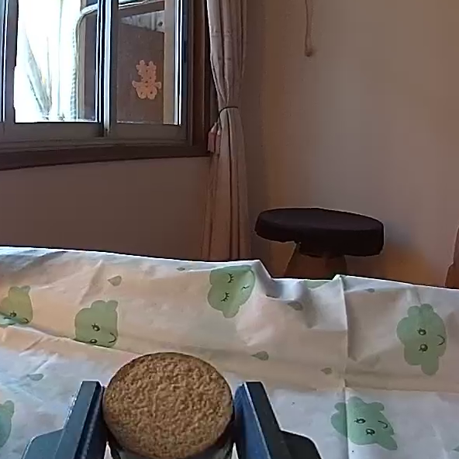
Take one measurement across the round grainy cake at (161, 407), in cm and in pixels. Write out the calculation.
Real size ≈ 3.0 cm
Endpoints: (103, 407), (231, 407)
Size in pixels = 231 - 103 = 128 px
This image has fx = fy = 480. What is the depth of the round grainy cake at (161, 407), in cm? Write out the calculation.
Depth = focal length * real size / size in pixels = 480 * 3.0 / 128 = 11.2 cm
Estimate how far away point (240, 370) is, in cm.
37.7
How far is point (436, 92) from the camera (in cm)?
195.9
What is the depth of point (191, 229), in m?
2.400
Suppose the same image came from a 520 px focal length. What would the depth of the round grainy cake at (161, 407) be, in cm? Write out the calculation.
Depth = focal length * real size / size in pixels = 520 * 3.0 / 128 = 12.2 cm
